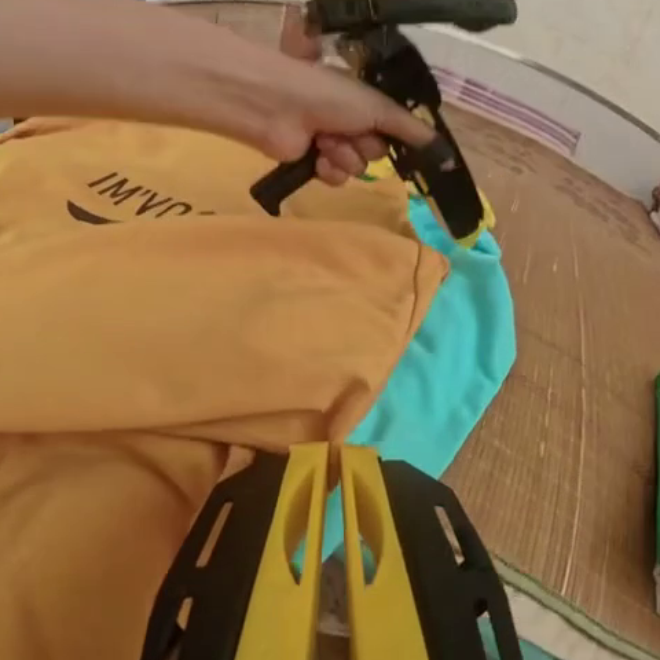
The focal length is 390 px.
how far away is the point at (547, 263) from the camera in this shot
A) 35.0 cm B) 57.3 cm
B) 57.3 cm
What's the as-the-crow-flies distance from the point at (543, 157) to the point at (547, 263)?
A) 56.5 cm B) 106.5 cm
B) 106.5 cm
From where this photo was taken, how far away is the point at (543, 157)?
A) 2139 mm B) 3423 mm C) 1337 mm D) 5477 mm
C) 1337 mm
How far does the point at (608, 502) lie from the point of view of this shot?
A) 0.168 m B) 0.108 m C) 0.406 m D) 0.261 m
D) 0.261 m
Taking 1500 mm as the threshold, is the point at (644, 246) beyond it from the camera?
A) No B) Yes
A) No
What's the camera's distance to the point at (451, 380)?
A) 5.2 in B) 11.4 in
B) 11.4 in
